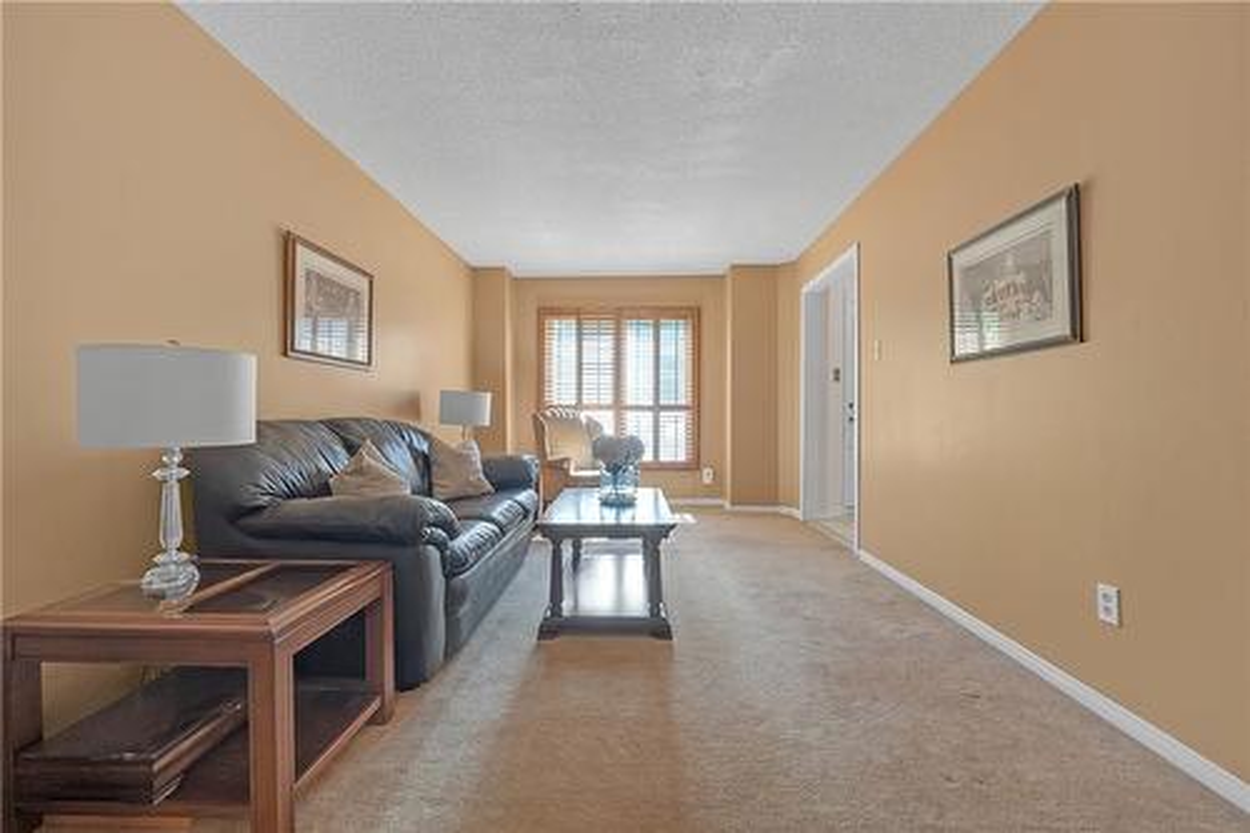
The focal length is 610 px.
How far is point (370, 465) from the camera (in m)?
2.78
